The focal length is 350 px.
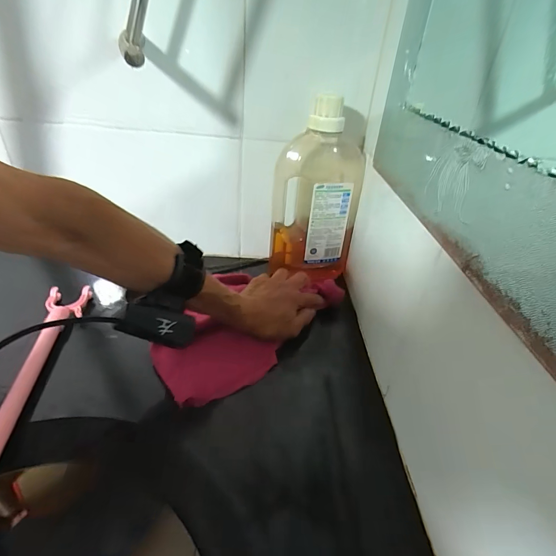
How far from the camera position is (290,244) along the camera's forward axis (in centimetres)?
49.8

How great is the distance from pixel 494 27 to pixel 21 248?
1.714ft

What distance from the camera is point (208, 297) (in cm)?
35.3

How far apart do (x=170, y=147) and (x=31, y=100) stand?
17.6 cm

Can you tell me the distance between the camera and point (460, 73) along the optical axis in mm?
441

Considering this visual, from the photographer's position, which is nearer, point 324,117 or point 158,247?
point 158,247

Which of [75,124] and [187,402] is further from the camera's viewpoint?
[75,124]

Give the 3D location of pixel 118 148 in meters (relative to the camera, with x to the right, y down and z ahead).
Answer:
(-0.222, -0.179, 0.492)

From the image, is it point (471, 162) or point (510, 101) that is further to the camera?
point (510, 101)

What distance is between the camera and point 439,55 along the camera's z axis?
1.302ft

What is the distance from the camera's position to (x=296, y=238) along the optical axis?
49.2cm

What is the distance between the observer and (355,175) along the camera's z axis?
0.476m

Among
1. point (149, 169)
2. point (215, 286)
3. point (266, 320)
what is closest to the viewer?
point (215, 286)

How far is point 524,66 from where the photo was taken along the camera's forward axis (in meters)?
0.480

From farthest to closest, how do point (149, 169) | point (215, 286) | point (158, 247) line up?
point (149, 169), point (215, 286), point (158, 247)

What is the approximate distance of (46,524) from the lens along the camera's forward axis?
70.4 centimetres

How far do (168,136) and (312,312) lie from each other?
1.009 ft

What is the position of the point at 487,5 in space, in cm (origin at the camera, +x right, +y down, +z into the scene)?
(21.7, -28.2, 36.6)

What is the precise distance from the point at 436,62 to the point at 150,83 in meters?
0.347

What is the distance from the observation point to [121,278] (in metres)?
0.309

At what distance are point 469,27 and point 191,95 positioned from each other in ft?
1.058

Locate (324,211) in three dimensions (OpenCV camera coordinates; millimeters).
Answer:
(62, -89, 475)

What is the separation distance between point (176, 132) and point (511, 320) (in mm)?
452
